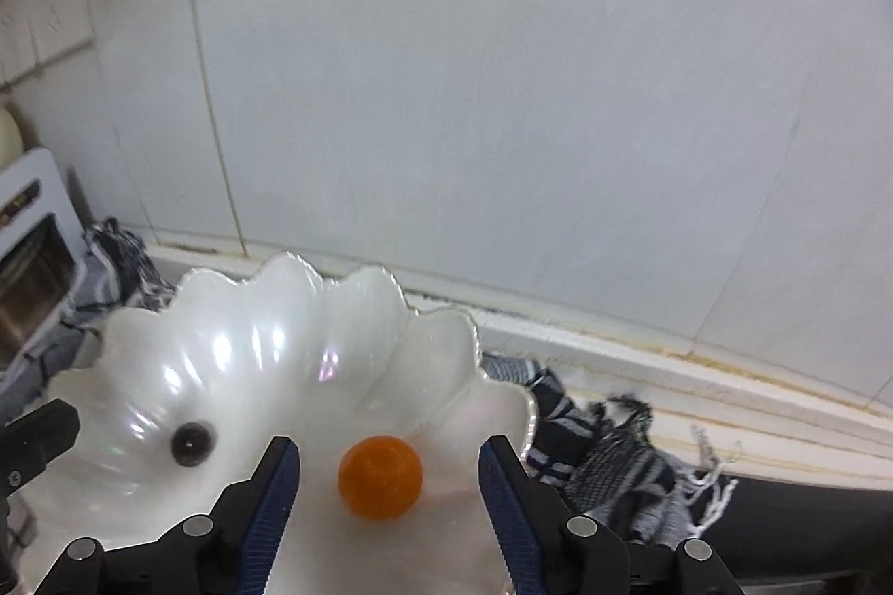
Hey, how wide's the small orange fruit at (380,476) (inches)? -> 1.7
